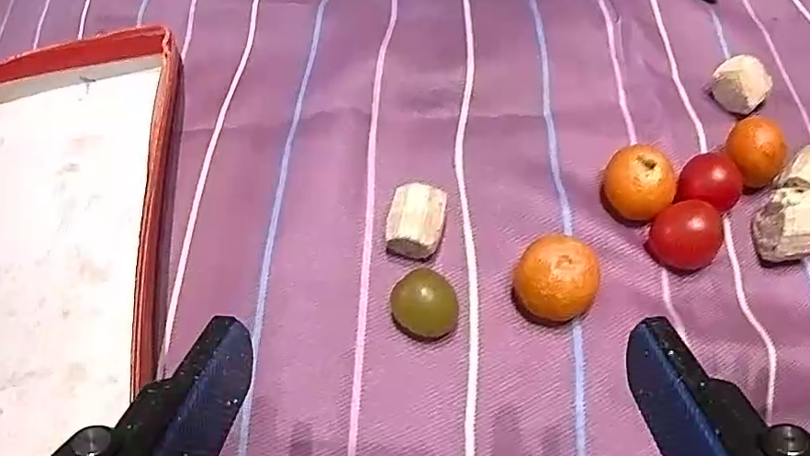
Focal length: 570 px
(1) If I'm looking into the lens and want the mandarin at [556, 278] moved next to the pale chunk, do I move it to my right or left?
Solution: right
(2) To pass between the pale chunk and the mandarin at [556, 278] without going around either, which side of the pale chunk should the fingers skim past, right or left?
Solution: right
